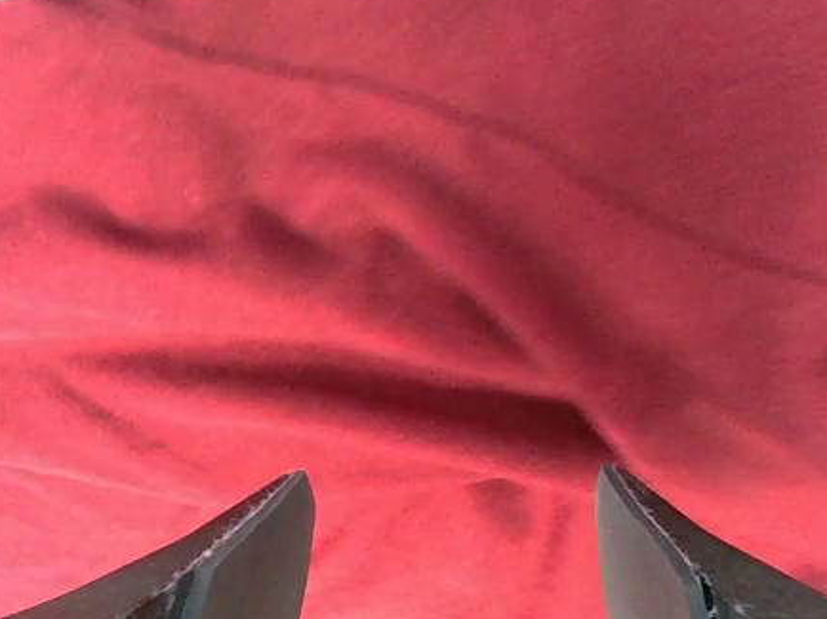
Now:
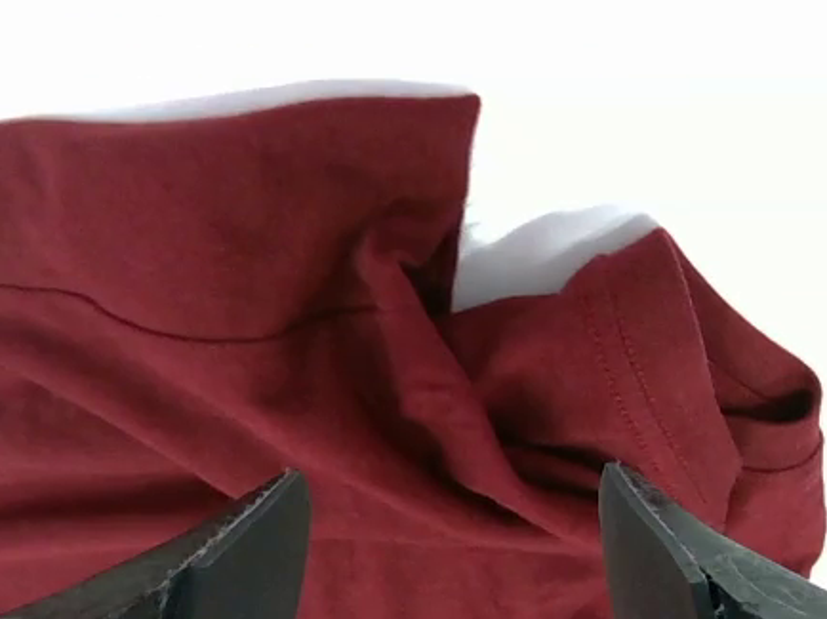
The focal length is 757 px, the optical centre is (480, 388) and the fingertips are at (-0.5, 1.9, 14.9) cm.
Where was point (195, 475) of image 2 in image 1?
[568, 402]
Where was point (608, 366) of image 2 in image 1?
out of view
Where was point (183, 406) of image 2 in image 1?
[609, 321]
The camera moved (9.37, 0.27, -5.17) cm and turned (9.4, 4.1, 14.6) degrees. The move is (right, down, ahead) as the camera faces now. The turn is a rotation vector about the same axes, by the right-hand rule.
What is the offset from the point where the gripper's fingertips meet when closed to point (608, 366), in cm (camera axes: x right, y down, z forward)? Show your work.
Same point in image 1: out of view, so can't triangulate
Depth ≈ 19.4 cm
Right of the camera = (x - centre x) · depth / focal length = (608 - 480) · 19.4 / 757 = 3.3 cm
Down from the camera = (y - centre y) · depth / focal length = (366 - 388) · 19.4 / 757 = -0.6 cm
From the fingertips = (right, down, depth) - fingertips = (3.3, -0.6, 19.4) - (-0.5, 1.9, 14.9) = (3.8, -2.5, 4.5) cm
Between the fingers? no
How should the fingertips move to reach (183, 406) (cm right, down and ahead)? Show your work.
Same point in image 1: (609, 321)
Lens distortion: small
Without the rotation = (609, 321) rotated by (-9.4, -4.1, -14.6) degrees = (549, 421)
Parallax in x = 549 - 183 = 366 px
Pixels from centre = 549 - 480 = 69 px
Depth = (focal length · move right - pixels from centre · move ahead) / parallax = (757 · 9.37 - 69 · (-5.17)) / 366 = (7093.09 - (-356.73)) / 366 = 7449.82 / 366 = 20.4 cm
Right of the camera = (x - centre x) · depth / focal length = (183 - 480) · 20.4 / 757 = -8.0 cm
Down from the camera = (y - centre y) · depth / focal length = (406 - 388) · 20.4 / 757 = 0.5 cm
From the fingertips = (right, down, depth) - fingertips = (-8.0, 0.5, 20.4) - (-0.5, 1.9, 14.9) = (-7.5, -1.4, 5.5) cm
Between the fingers? no
